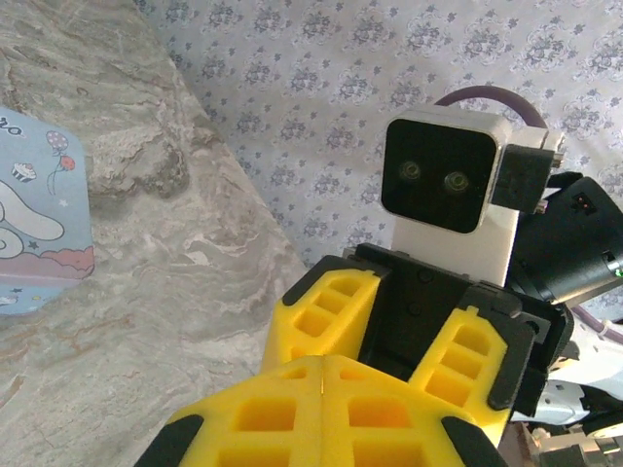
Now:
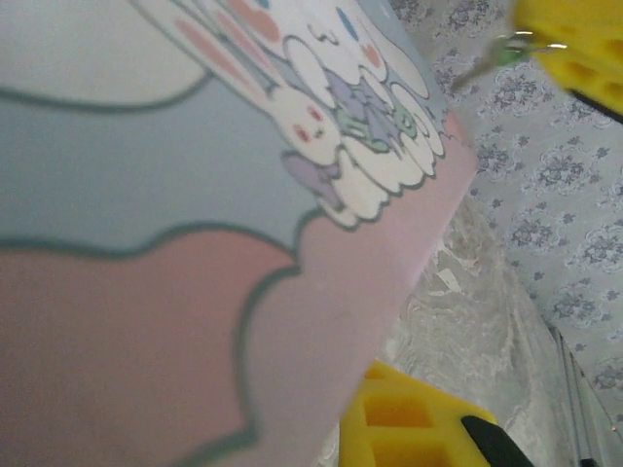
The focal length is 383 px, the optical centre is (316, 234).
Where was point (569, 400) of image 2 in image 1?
hidden
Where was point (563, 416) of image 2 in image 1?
hidden
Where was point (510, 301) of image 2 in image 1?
[275, 273]
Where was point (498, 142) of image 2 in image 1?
[286, 164]
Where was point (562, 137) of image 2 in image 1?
[324, 161]
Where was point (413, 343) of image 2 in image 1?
[140, 288]
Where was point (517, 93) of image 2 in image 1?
[294, 131]
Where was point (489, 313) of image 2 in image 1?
[238, 279]
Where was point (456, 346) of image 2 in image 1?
[185, 293]
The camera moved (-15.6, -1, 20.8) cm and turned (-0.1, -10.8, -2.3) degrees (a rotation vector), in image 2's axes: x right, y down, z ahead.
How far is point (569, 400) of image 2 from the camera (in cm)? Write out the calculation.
Same point in image 1: hidden, so can't triangulate
Depth by eye ≈ 40.7 cm
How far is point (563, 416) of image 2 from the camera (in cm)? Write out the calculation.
Same point in image 1: hidden, so can't triangulate
Depth by eye ≈ 35.8 cm
